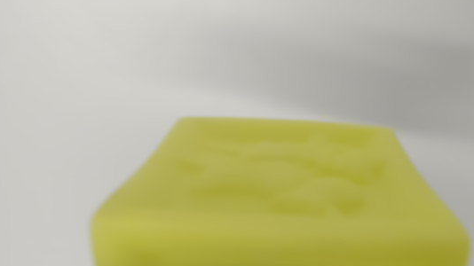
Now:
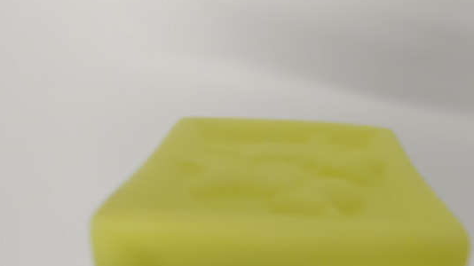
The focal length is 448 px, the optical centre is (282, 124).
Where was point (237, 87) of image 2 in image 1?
[225, 109]
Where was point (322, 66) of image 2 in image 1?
[330, 84]
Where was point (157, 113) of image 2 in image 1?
[127, 141]
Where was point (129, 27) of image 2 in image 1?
[89, 36]
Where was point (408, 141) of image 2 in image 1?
[435, 174]
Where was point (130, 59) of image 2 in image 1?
[91, 76]
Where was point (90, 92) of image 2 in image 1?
[44, 116]
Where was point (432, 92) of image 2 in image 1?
[466, 115]
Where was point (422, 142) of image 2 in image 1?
[452, 175]
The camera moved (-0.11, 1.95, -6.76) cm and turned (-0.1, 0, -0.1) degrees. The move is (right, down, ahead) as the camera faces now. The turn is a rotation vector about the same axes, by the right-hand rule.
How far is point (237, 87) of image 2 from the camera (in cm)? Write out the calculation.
In image 1: (225, 109)
Lens distortion: small
Corrected for the turn = (225, 109) rotated by (0.1, 0, 0.1) degrees = (225, 108)
Parallax in y = 108 − 87 = 21 px
Pixels from centre = 108 − 124 = -16 px
Depth = (focal length × move down − pixels from centre × move ahead) / parallax = (448 × 1.95 − (-16) × (-6.76)) / 21 = (873.6 − 108.16) / 21 = 765.44 / 21 = 36.4 cm
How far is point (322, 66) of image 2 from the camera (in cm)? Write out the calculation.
In image 1: (330, 84)
Lens distortion: small
Corrected for the turn = (330, 84) rotated by (0.1, 0, 0.1) degrees = (330, 83)
Parallax in y = 83 − 66 = 17 px
Pixels from centre = 83 − 124 = -41 px
Depth = (focal length × move down − pixels from centre × move ahead) / parallax = (448 × 1.95 − (-41) × (-6.76)) / 17 = (873.6 − 277.16) / 17 = 596.44 / 17 = 35.1 cm
